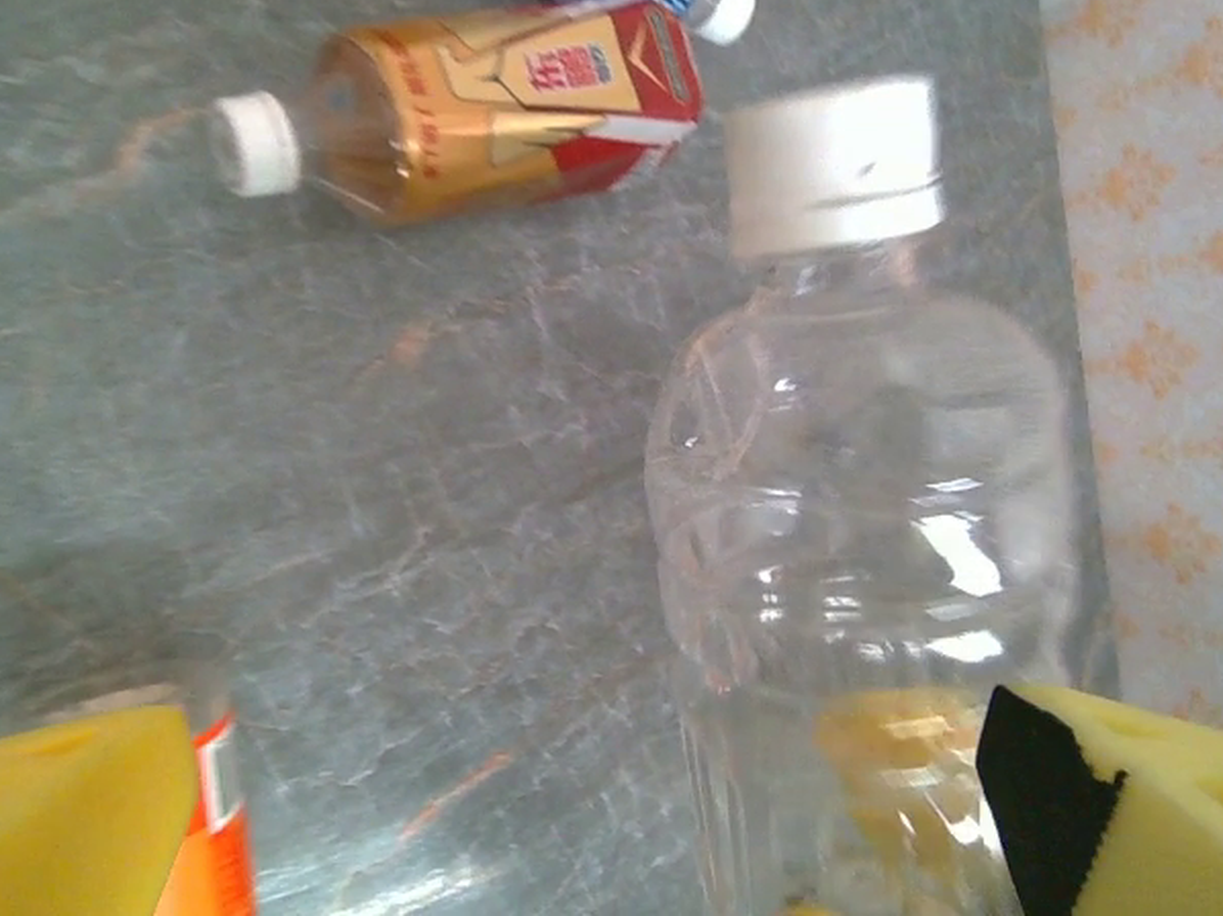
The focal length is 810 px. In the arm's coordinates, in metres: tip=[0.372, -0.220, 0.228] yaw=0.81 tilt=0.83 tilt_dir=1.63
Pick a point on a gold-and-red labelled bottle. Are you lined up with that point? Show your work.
Gold-and-red labelled bottle: pixel (483, 109)
Spot straight below the gripper: (207, 598)
Gap right in the image ~ 0.065 m
Gap up in the image ~ 0.160 m
Image right, in the arm's axes = (cos(yaw), sin(yaw)) = (cos(0.81), sin(0.81)) = (0.689, 0.724)
Image up, in the arm's axes = (-sin(yaw), cos(yaw)) = (-0.724, 0.689)
Move = gap right * image right + gap up * image up = 0.065 * (0.689, 0.724) + 0.160 * (-0.724, 0.689) = (-0.071, 0.157) m
Goal = tip + move = (0.372, -0.220) + (-0.071, 0.157) = (0.301, -0.063) m
Length of the move = sqrt((-0.071)**2 + 0.157**2) = 0.172 m
Lined up (within 0.02 m)? 0.172 >= 0.02, so no
